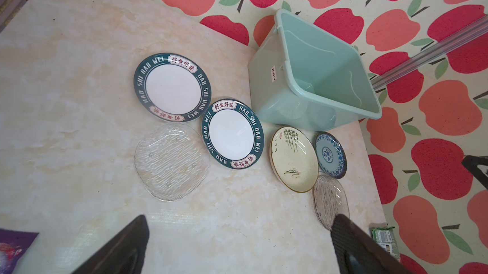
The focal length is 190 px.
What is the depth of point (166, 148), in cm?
41.1
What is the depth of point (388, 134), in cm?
79.0
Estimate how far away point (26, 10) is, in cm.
38.4
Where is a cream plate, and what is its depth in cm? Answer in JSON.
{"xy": [293, 156], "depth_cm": 57.1}
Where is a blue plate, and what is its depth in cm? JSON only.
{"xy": [330, 156], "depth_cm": 65.9}
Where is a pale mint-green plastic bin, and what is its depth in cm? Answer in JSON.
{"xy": [330, 81], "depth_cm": 71.4}
